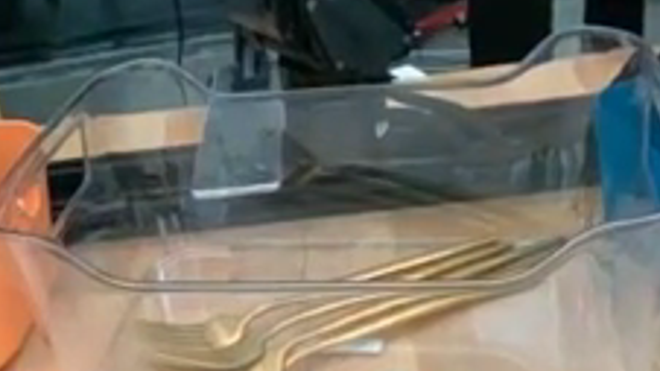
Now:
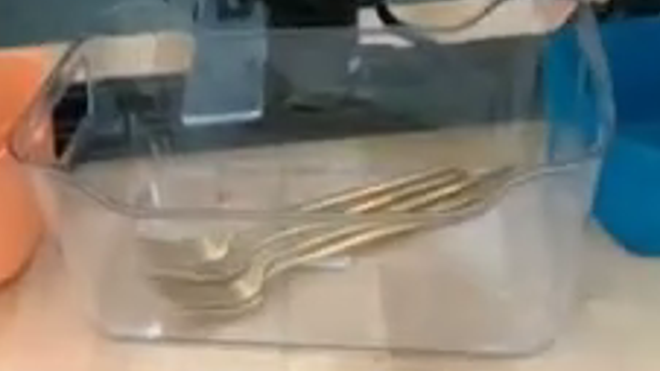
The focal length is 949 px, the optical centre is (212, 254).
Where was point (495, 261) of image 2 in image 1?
[553, 341]
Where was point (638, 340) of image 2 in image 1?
out of view
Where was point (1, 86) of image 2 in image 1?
out of view
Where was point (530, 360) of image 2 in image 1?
out of view
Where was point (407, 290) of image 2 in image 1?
out of view
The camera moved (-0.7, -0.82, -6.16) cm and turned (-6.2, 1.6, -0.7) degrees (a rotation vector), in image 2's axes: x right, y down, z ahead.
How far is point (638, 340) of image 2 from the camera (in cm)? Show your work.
Same point in image 1: out of view, so can't triangulate
Depth by eye ≈ 41.6 cm
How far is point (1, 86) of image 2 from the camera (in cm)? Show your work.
Same point in image 1: out of view, so can't triangulate
Depth by eye ≈ 55.9 cm
